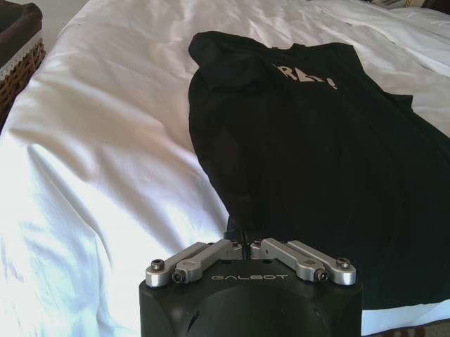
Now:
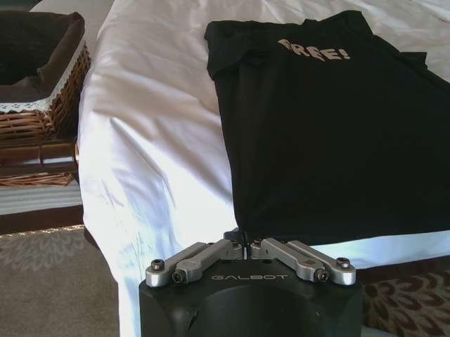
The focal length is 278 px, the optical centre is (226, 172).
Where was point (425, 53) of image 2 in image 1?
[411, 96]
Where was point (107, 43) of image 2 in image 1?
[62, 44]
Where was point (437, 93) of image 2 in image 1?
[430, 143]
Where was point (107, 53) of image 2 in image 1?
[59, 56]
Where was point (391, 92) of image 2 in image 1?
[383, 137]
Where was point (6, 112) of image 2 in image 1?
out of view
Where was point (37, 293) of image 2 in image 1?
out of view
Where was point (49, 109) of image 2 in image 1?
out of view
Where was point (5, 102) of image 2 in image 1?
out of view
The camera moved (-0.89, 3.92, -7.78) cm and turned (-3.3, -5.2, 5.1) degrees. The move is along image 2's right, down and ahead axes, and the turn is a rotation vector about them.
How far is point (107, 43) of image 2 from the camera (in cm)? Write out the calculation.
Same point in image 1: (62, 44)
Lens distortion: small
Corrected for the turn = (62, 44) rotated by (3.3, 5.2, -5.1) degrees = (80, 45)
Disparity in x = 80 - 107 = -27 px
Pixels from centre = 80 - 226 = -146 px
Depth = (focal length · move right - pixels from centre · move ahead) / disparity = (278 · (-0.89) - (-146) · (-7.78)) / (-27) = (-247.42 - 1135.88) / (-27) = -1383.3 / (-27) = 51.2 cm
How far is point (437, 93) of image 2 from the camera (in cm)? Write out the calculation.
Same point in image 1: (430, 143)
Lens distortion: small
Corrected for the turn = (430, 143) rotated by (3.3, 5.2, -5.1) degrees = (470, 103)
Disparity in x = 470 - 437 = 33 px
Pixels from centre = 470 - 226 = 244 px
Depth = (focal length · move right - pixels from centre · move ahead) / disparity = (278 · (-0.89) - 244 · (-7.78)) / 33 = (-247.42 - (-1898.32)) / 33 = 1650.9 / 33 = 50.0 cm
